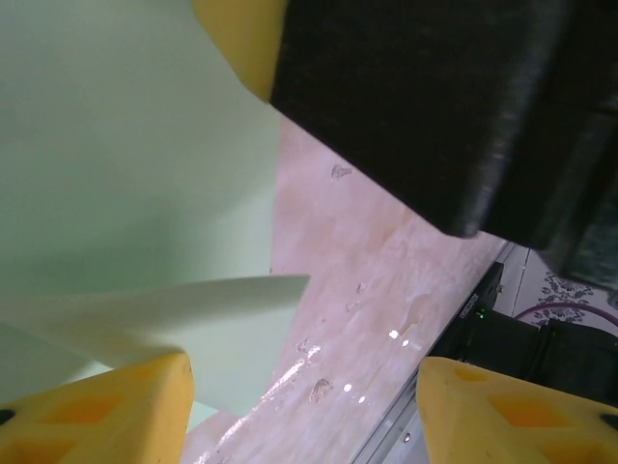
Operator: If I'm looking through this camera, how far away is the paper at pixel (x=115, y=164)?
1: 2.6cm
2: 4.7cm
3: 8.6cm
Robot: 3: 8.6cm
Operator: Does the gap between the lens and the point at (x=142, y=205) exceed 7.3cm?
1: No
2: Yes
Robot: 2: Yes
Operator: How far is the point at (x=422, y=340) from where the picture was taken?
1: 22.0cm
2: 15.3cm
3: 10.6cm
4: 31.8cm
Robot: 4: 31.8cm
